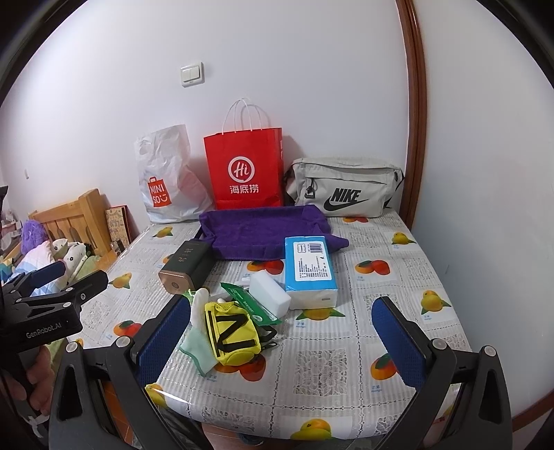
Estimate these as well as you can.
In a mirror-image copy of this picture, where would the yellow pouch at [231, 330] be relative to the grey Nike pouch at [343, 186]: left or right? Right
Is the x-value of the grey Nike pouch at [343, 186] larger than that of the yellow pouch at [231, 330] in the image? Yes
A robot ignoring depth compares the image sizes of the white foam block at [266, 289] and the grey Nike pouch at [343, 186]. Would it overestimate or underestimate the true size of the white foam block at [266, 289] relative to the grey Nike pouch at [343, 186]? Overestimate
